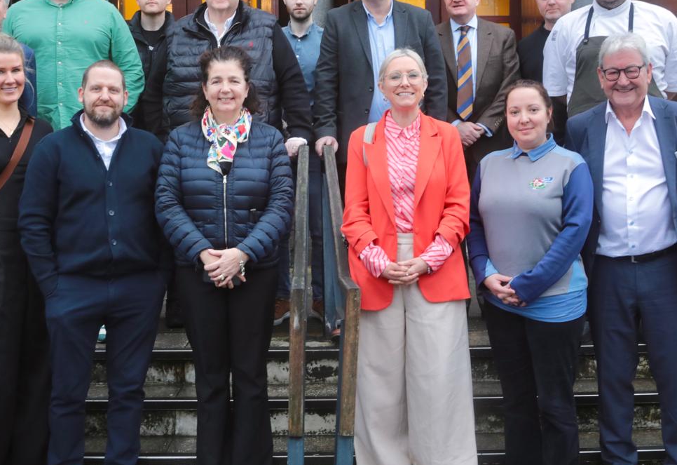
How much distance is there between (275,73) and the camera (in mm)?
4664

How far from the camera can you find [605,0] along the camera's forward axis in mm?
4543

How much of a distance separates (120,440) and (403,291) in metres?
1.32

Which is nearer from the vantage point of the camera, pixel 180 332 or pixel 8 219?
pixel 8 219

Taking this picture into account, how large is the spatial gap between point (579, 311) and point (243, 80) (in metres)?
1.66

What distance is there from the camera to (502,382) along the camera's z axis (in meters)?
3.95

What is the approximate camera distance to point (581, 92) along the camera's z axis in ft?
15.0

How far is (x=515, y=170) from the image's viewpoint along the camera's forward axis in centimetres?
381

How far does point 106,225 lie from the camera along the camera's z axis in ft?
12.3

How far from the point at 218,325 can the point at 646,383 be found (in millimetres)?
2265

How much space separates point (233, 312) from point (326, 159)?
830 millimetres

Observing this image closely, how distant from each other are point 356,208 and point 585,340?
1.73 metres

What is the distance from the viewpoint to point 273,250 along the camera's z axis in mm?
3787

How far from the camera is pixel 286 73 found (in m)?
4.65

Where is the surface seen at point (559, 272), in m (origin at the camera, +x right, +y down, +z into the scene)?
(0.86, 0.15, 3.66)

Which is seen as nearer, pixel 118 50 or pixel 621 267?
pixel 621 267

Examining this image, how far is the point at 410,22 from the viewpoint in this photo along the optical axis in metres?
4.74

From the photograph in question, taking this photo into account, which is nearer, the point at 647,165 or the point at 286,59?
the point at 647,165

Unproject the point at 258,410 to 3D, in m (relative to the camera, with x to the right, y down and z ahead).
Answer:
(-0.33, 0.73, 3.85)

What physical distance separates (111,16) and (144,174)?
132 cm

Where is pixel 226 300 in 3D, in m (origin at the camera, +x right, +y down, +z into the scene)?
(-0.46, 0.28, 3.82)
